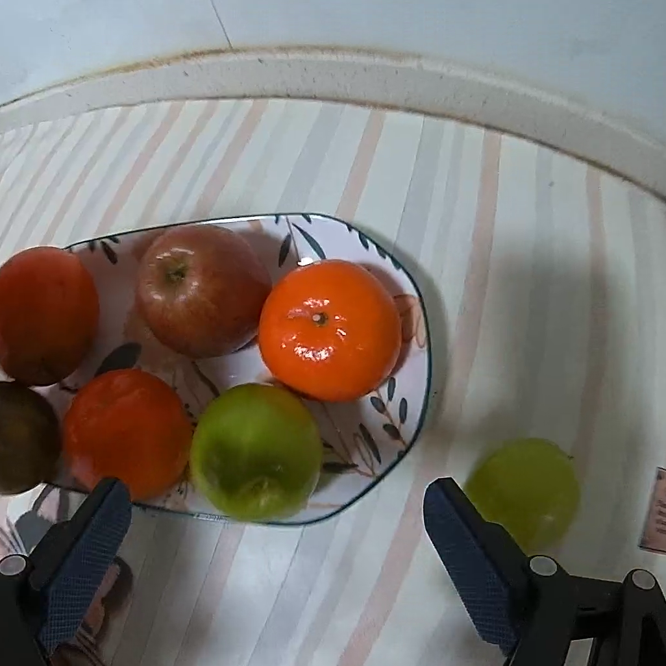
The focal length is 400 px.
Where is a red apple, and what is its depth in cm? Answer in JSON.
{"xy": [201, 289], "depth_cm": 16.1}
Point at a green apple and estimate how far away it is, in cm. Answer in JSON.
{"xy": [254, 450], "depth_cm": 14.1}
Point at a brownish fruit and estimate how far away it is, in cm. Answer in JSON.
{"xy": [10, 437], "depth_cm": 16.5}
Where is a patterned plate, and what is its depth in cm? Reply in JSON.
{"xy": [415, 346], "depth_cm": 17.3}
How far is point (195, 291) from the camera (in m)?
0.161
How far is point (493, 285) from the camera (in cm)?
19.6
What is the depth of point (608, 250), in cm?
18.2
